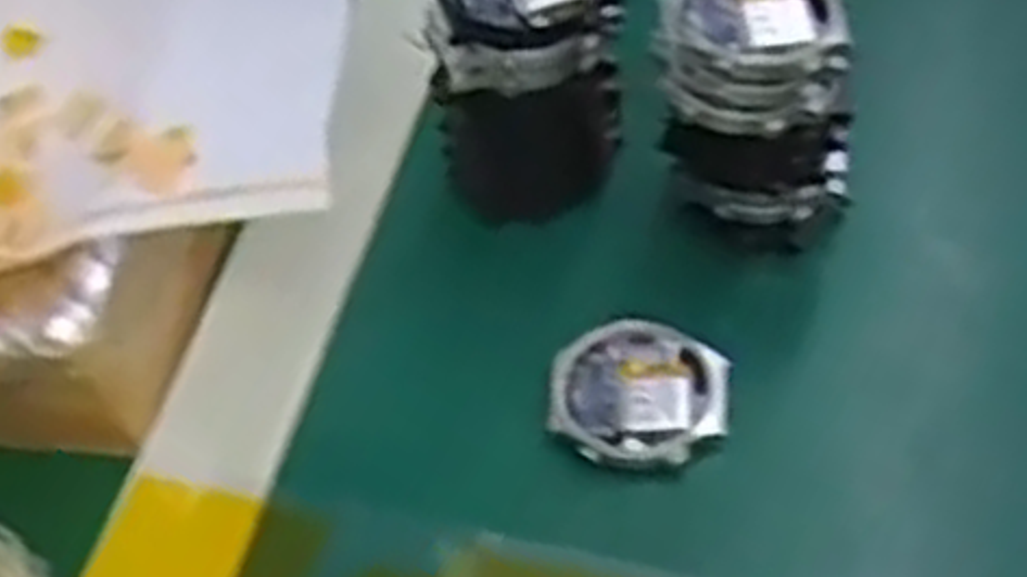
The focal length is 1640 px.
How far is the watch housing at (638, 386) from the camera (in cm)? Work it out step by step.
Edges: (548, 395), (728, 395)
True size ≈ 5.2 cm
Apparent size = 728 − 548 = 180 px
Distance from the camera = focal length × true size / apparent size = 1640 × 5.2 / 180 = 47.4 cm
